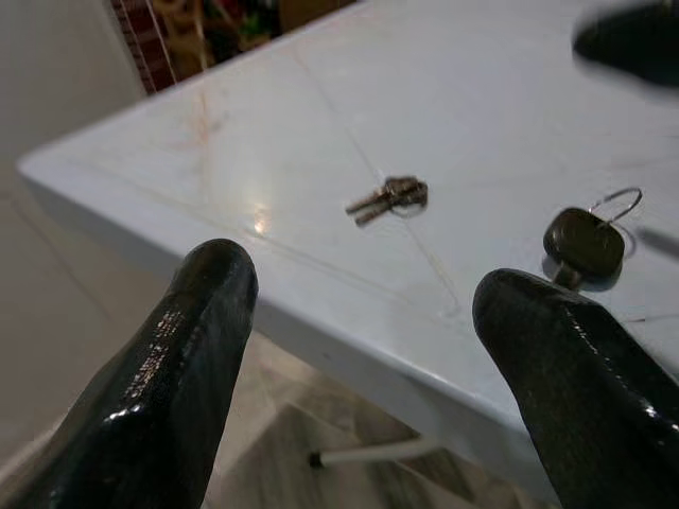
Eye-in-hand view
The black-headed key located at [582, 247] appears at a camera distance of 19.2 cm.
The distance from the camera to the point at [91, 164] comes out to 33.7 cm.
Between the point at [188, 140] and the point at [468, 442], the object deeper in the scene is the point at [188, 140].
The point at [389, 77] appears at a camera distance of 40.9 cm.
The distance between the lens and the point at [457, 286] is 20.0 cm.
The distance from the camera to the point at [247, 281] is 9.9 cm.
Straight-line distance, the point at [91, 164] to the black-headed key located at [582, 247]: 34.4 cm.
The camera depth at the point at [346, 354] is 18.9 cm.
